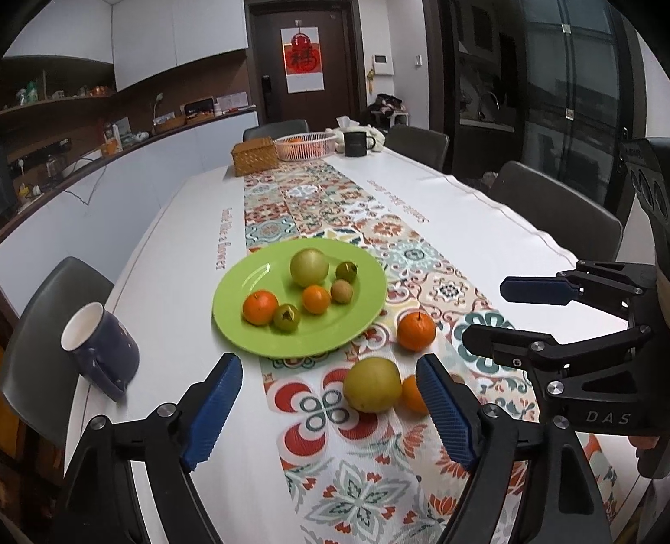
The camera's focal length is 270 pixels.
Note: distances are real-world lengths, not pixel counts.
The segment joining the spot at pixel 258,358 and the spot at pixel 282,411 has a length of 70 millimeters.
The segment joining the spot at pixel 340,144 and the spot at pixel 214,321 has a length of 907 millimeters.
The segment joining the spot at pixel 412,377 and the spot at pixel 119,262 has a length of 1433 millimeters.
